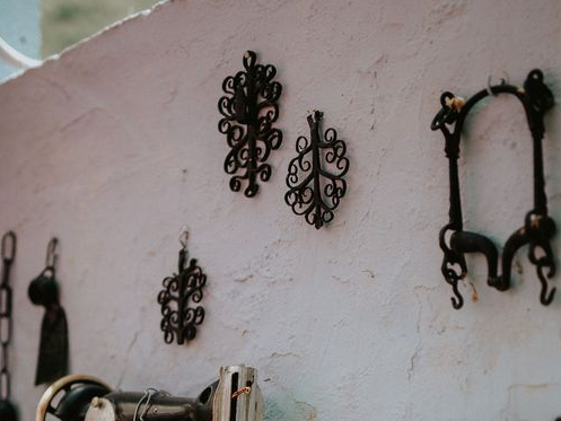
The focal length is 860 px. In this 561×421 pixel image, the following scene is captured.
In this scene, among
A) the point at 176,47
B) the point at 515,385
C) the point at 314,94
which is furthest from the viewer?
the point at 176,47

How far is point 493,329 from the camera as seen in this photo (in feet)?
5.76

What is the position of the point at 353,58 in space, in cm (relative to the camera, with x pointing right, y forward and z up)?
(18, 208, 37)

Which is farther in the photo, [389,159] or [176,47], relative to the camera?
[176,47]

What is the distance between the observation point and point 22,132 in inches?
125

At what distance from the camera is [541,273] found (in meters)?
1.66

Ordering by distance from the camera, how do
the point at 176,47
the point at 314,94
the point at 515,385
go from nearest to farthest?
1. the point at 515,385
2. the point at 314,94
3. the point at 176,47

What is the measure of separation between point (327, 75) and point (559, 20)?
61 cm

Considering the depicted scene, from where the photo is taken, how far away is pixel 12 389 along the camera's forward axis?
122 inches

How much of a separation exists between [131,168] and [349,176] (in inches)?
35.0

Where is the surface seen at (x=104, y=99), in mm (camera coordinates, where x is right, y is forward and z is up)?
(-580, 2826, 364)

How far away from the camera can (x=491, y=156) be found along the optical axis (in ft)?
5.86

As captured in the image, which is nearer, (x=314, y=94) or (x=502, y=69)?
(x=502, y=69)

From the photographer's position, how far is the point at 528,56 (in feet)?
5.72

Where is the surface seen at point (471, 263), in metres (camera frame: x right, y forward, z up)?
(0.40, 1.80, -0.11)

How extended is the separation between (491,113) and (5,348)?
2105mm

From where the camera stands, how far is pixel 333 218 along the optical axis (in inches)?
82.0

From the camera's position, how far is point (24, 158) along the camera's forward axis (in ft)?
10.4

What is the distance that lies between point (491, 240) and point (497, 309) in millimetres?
139

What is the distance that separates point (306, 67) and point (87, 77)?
1.01 m

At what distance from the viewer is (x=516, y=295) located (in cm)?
172

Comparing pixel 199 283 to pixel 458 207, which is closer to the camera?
pixel 458 207

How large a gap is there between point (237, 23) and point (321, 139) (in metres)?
0.49
